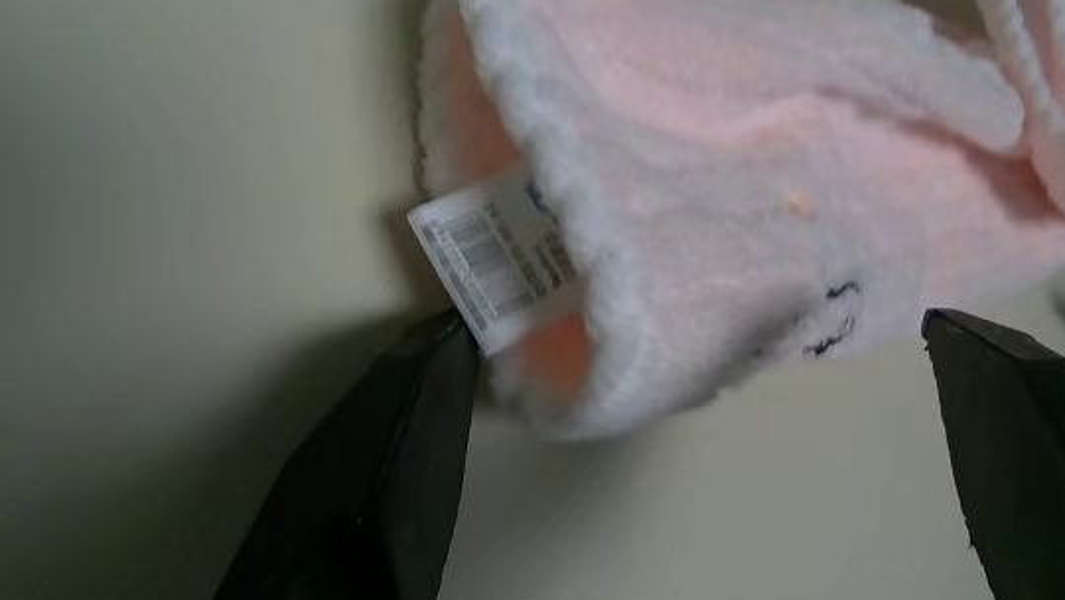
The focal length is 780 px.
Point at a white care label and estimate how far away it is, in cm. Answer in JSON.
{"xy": [488, 237], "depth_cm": 11.7}
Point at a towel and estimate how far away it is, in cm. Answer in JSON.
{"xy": [655, 72], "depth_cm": 14.6}
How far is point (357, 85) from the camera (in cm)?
13.7
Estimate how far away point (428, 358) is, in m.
0.098
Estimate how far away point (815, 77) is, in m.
0.171
